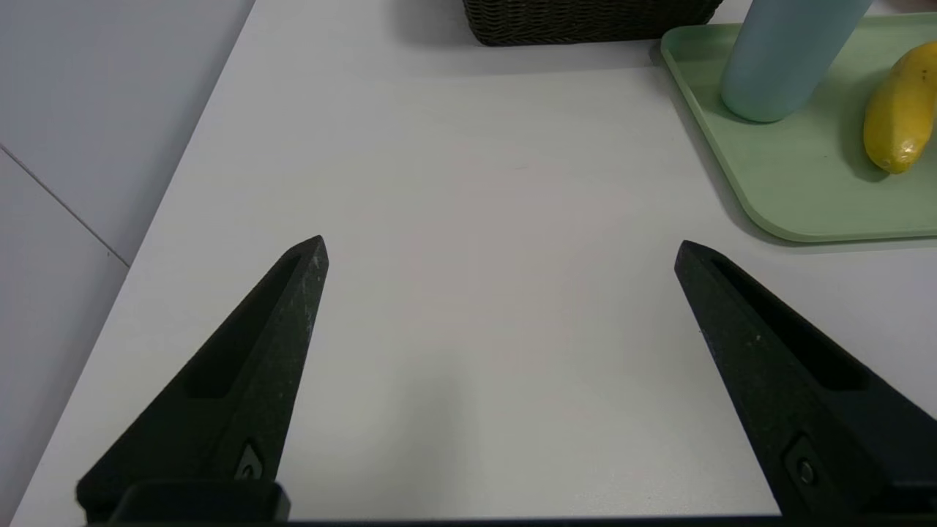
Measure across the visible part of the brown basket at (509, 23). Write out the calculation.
Physical span: about 23.2 cm
Edges: (469, 22), (706, 22)
Span in the image = 706 - 469 = 237 px
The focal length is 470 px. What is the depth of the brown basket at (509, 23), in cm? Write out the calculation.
Depth = focal length * physical span / span in the image = 470 * 23.2 / 237 = 46.0 cm
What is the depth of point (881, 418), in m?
0.071
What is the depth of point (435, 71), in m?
0.453
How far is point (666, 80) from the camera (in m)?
0.429
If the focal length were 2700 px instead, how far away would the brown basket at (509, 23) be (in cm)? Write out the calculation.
Depth = focal length * physical span / span in the image = 2700 * 23.2 / 237 = 264.3 cm
